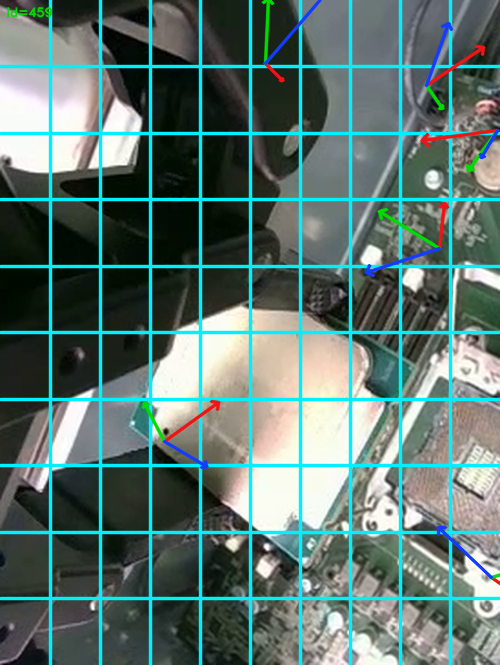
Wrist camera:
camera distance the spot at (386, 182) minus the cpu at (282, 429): 16.6 cm
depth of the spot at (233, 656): 35.5 cm
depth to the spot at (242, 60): 9.1 cm
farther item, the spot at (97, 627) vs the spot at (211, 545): the spot at (211, 545)
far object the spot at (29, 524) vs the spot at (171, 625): the spot at (171, 625)
